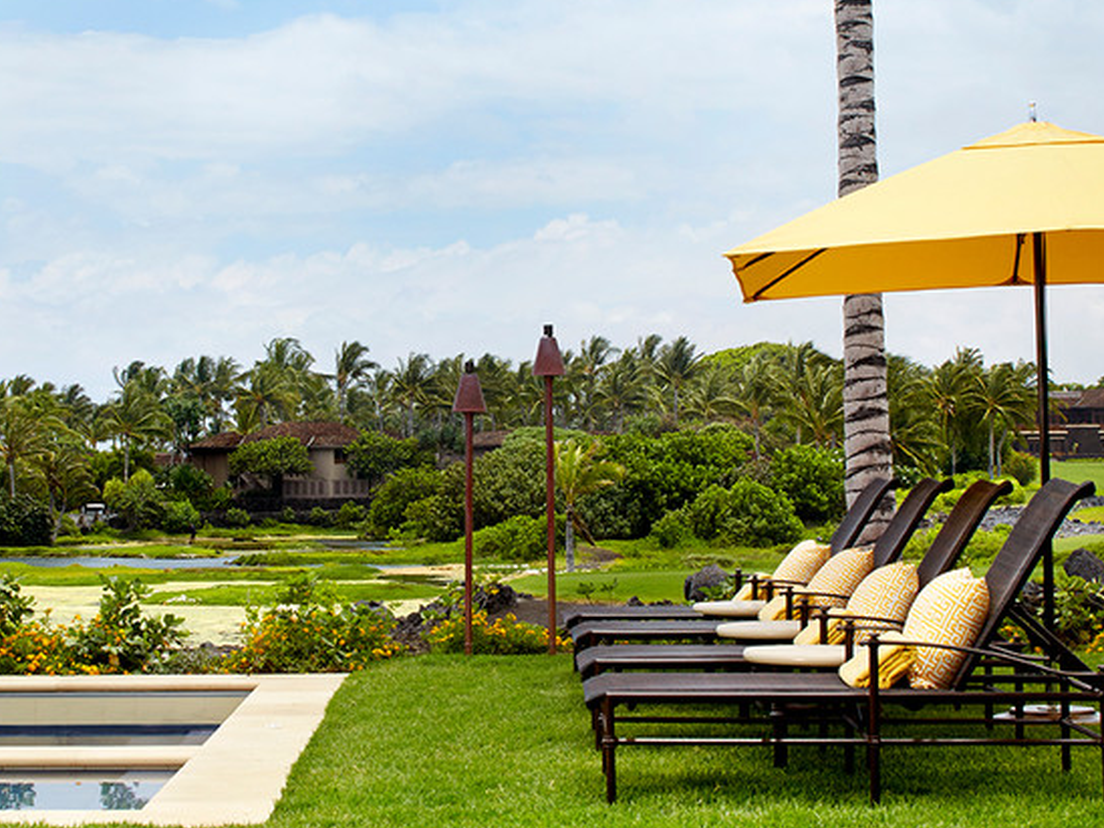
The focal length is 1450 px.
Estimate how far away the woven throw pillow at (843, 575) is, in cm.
702.7
